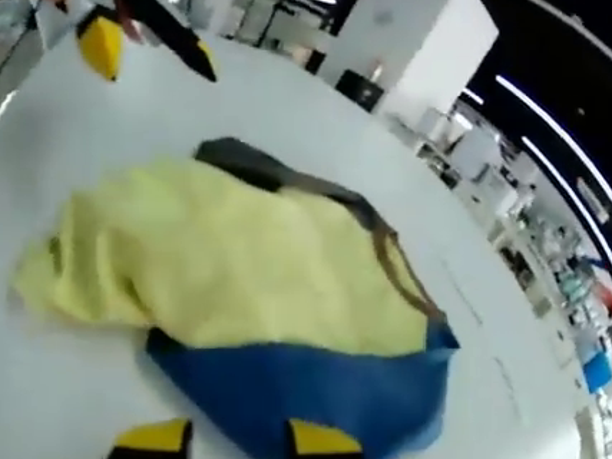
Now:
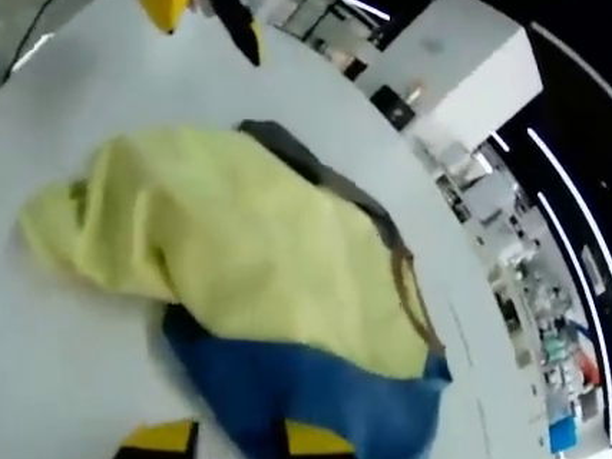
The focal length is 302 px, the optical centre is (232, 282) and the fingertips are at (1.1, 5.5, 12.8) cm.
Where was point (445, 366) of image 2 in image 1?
[449, 333]
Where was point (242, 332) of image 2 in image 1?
[217, 340]
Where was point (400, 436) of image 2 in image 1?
[404, 412]
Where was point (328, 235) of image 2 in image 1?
[299, 234]
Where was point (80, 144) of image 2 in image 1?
[52, 199]
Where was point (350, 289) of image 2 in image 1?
[329, 279]
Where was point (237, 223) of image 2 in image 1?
[198, 241]
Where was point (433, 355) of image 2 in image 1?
[434, 324]
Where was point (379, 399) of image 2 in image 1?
[375, 380]
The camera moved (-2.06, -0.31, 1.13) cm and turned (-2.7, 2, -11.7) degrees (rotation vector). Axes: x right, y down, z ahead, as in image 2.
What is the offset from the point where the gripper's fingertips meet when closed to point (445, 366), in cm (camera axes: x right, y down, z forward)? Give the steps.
Match in image 1: (449, 333)
Lens distortion: too large to triangulate
Depth ≈ 25.8 cm
Right of the camera ≈ 22.9 cm
Down from the camera ≈ 9.1 cm
Offset = (right, down, depth) - fingertips = (22.9, 9.1, 25.8) - (1.1, 5.5, 12.8) = (21.8, 3.6, 13.0) cm
Between the fingers? no
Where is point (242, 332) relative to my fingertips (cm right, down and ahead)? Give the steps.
Match in image 1: (217, 340)
Lens distortion: small
With the camera's turn undone = (217, 340) rotated by (2.7, -2, 11.7) degrees = (197, 320)
Parallax in x = 197 - 242 = -45 px
Pixels from centre = 197 - 232 = -35 px
Depth = (focal length * move right - pixels from centre * move ahead) / parallax = (302 * (-2.06) - (-35) * 1.13) / (-45) = (-622.12 - (-39.55)) / (-45) = -582.57 / (-45) = 12.9 cm
Right of the camera = (x - centre x) * depth / focal length = (242 - 232) * 12.9 / 302 = 0.4 cm
Down from the camera = (y - centre y) * depth / focal length = (332 - 282) * 12.9 / 302 = 2.1 cm
Offset = (right, down, depth) - fingertips = (0.4, 2.1, 12.9) - (1.1, 5.5, 12.8) = (-0.7, -3.4, 0.1) cm
Between the fingers? no
